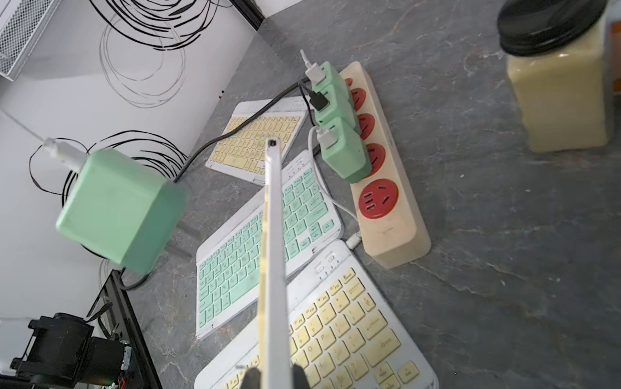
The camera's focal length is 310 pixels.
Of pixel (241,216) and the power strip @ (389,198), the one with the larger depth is pixel (241,216).
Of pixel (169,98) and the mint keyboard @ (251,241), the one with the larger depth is pixel (169,98).
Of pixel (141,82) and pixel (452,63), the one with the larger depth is pixel (141,82).
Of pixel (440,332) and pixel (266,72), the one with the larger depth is pixel (266,72).
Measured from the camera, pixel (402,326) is 245 millimetres away.
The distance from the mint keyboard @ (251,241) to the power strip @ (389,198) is 209 millimetres.
